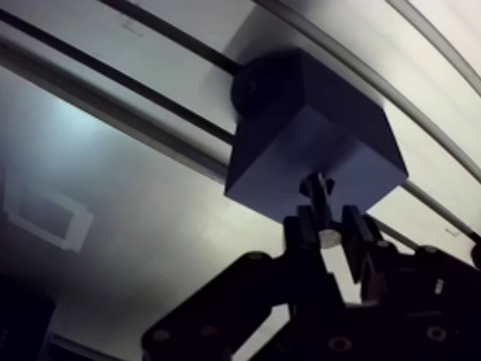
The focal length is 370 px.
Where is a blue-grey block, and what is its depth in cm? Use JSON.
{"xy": [314, 130], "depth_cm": 17.6}
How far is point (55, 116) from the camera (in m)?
0.245
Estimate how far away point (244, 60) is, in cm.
22.5
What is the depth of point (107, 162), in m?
0.275
